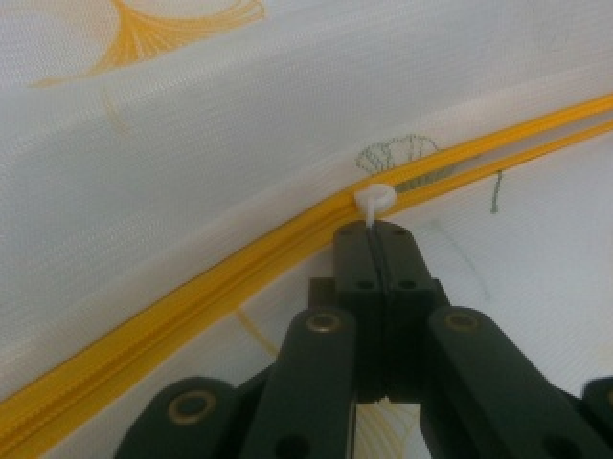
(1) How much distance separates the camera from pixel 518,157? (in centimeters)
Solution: Close to 14.6 cm.
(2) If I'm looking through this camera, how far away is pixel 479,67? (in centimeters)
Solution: The depth is 12.8 cm.
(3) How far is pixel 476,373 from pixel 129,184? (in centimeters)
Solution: Approximately 7.5 cm.
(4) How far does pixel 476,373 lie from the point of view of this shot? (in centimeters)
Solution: I'd estimate 5.6 cm.
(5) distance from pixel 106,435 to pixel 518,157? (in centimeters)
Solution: ~14.9 cm
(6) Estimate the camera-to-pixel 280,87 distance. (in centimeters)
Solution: Pixel 280,87 sits about 9.8 cm away.
